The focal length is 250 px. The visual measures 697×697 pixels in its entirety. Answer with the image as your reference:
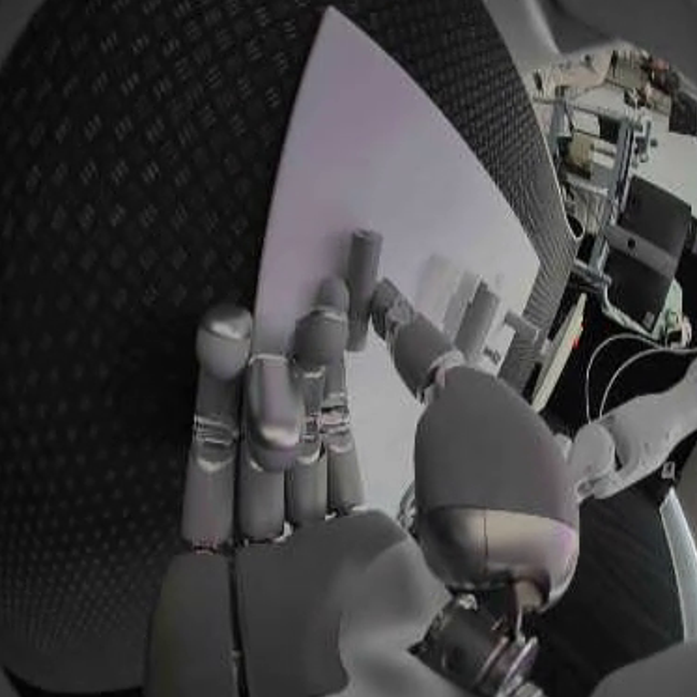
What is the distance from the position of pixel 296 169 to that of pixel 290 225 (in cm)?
1.9

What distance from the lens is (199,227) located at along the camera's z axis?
8.3cm

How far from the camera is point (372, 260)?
0.116 metres

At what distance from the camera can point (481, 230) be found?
6.99 inches

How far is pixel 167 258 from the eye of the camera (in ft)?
0.263

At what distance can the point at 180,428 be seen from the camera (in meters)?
0.107

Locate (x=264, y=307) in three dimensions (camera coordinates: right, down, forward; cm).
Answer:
(-3.7, -1.5, 10.7)

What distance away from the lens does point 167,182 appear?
7.0 centimetres

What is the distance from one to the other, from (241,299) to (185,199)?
0.042 metres

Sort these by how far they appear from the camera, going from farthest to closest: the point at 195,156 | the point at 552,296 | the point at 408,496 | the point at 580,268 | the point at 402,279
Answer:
the point at 580,268
the point at 552,296
the point at 408,496
the point at 402,279
the point at 195,156

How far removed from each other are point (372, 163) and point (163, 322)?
10.9 centimetres

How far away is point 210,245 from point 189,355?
40mm

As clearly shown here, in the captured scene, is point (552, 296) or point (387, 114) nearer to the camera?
point (387, 114)

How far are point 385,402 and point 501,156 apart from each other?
0.194 metres

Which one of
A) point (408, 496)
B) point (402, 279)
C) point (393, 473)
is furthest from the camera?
point (408, 496)

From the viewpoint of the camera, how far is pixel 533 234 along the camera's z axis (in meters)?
0.259

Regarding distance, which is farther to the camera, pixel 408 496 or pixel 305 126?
pixel 408 496

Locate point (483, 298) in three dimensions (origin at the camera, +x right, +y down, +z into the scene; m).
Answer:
(0.100, -0.031, 0.170)

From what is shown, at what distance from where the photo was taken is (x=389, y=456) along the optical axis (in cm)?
23.1

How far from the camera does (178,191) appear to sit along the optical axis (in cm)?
7.4

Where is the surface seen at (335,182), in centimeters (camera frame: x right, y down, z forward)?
(-0.6, -5.9, 10.3)

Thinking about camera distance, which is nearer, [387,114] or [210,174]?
[210,174]

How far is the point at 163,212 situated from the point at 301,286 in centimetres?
6.4
